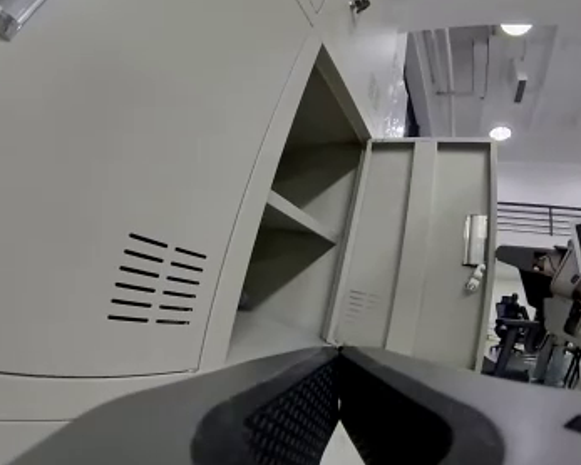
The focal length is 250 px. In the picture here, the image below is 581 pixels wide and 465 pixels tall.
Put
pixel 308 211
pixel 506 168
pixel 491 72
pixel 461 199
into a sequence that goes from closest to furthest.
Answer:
pixel 461 199 → pixel 308 211 → pixel 491 72 → pixel 506 168

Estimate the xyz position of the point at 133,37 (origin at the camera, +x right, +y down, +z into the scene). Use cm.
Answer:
(-11.2, -12.7, 13.5)

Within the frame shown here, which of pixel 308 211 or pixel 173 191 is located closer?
pixel 173 191

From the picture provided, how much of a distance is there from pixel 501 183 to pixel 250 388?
739.5 centimetres

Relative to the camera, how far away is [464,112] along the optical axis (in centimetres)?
444.6

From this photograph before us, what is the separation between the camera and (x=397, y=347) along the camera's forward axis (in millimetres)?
399

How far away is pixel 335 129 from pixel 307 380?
1.715ft

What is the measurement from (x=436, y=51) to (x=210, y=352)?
4.971 m

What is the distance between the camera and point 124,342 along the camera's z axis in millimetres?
162

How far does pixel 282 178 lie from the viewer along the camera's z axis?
2.200 feet

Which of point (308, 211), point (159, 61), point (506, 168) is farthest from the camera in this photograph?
point (506, 168)

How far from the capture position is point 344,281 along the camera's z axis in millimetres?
457

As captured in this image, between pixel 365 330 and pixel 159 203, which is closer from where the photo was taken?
pixel 159 203

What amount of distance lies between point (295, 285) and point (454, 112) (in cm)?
608.0

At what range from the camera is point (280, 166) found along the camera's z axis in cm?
68.6

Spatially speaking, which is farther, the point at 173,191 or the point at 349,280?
the point at 349,280

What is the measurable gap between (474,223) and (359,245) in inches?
9.09

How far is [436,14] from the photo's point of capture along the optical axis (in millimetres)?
1020

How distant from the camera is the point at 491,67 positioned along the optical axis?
10.440 feet

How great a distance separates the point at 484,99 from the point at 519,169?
2.468m

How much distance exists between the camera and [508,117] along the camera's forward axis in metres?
3.923

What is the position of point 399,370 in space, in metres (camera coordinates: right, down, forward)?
(0.037, 0.050, 0.079)

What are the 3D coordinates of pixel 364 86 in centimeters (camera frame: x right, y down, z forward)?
(13.9, -29.4, 44.1)
